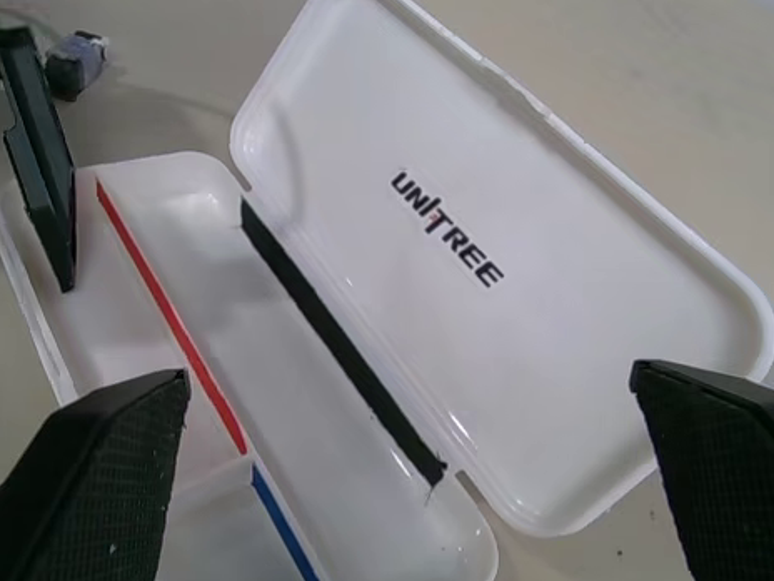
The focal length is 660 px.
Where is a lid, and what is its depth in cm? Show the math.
Location: (497, 271)
Opposite edges: (377, 373), (576, 137)
Apparent size = sqrt((576 - 377)^2 + (373 - 137)^2) = 309 px
True size: about 8.9 cm
Distance from the camera = focal length * true size / apparent size = 660 * 8.9 / 309 = 19.0 cm
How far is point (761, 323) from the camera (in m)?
0.15
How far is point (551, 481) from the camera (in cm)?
17.5
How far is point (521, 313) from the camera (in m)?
0.18
